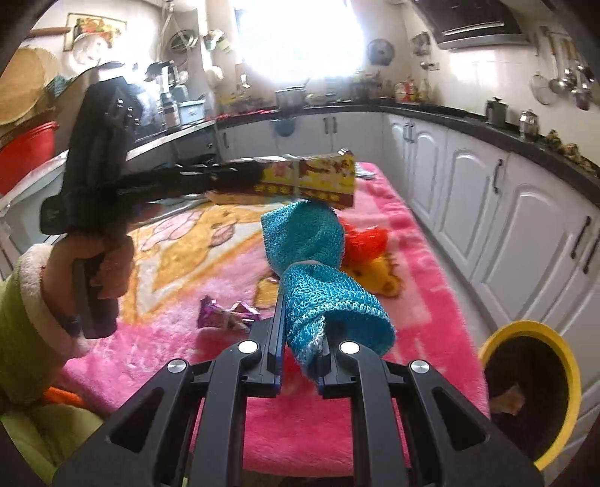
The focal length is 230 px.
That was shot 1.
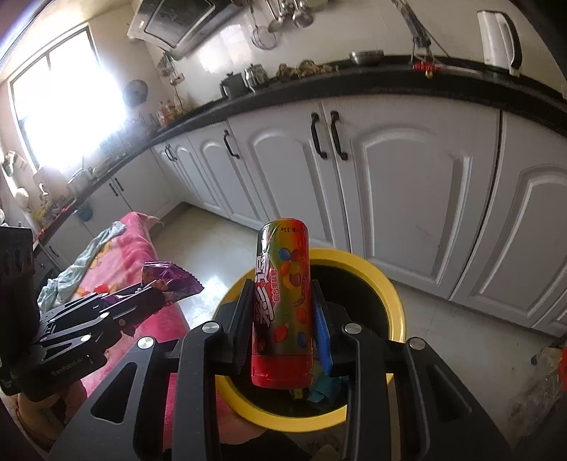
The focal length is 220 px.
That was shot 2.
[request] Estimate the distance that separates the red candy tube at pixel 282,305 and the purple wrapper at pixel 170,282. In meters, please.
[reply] about 0.10 m
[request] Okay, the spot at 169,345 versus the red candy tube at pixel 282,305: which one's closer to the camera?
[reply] the spot at 169,345
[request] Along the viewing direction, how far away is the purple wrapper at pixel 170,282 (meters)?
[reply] about 0.15 m
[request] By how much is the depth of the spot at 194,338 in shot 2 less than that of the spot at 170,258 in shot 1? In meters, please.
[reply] 0.34 m
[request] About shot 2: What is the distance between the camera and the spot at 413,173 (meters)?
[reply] about 0.40 m
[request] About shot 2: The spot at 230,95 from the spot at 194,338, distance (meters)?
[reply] about 1.38 m
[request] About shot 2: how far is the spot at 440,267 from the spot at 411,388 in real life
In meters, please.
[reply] about 0.61 m
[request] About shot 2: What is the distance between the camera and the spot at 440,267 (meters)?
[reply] about 0.49 m
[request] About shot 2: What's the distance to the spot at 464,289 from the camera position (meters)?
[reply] about 0.46 m
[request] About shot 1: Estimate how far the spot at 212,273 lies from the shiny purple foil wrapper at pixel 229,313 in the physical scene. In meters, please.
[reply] about 0.13 m
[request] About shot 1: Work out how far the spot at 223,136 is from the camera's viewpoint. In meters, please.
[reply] about 1.55 m
